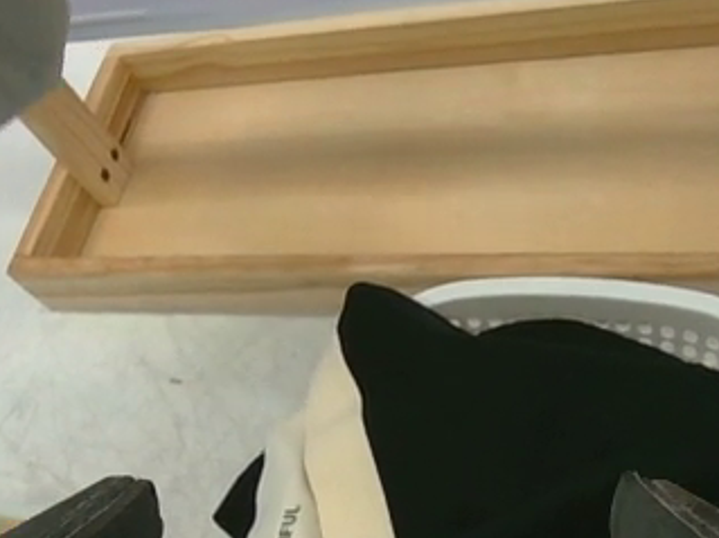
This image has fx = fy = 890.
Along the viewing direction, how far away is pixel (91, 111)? The camera is 0.752 m from pixel (91, 111).
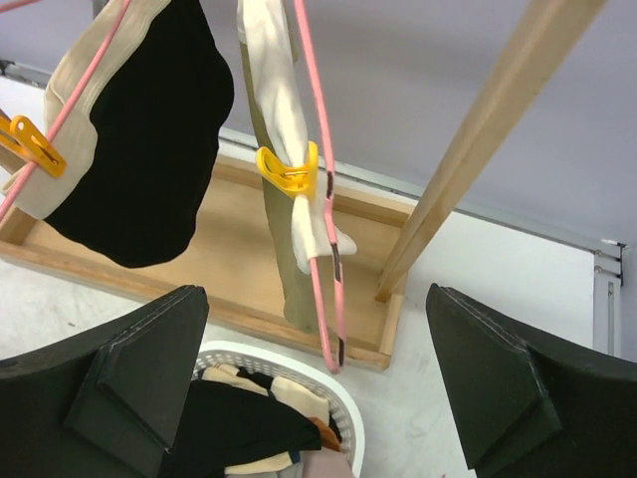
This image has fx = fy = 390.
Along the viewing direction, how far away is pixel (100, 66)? The camera is 0.310 m from pixel (100, 66).
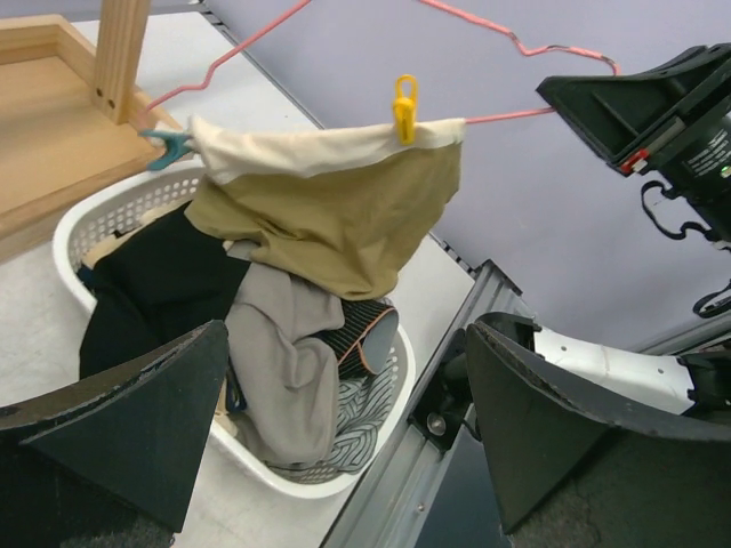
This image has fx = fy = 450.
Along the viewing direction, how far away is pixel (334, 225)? The camera is 0.431 m from pixel (334, 225).
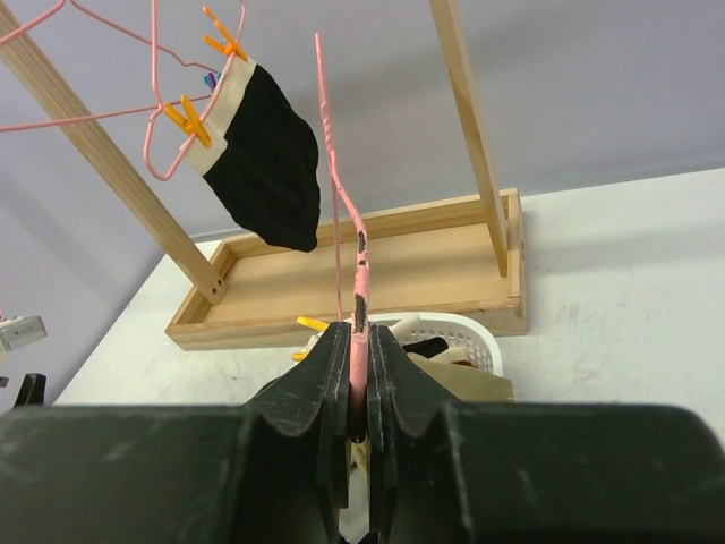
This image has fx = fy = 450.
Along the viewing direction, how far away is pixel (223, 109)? The camera is 0.560 m from pixel (223, 109).
